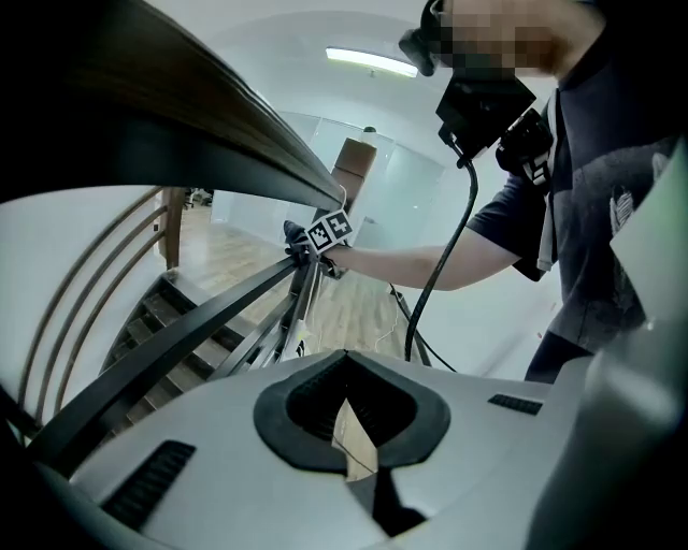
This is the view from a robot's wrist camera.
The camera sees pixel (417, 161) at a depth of 2.1 metres.
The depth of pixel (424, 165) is 2.1 metres.
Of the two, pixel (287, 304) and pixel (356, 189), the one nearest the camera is pixel (287, 304).
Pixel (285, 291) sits 1.7 metres from the camera.
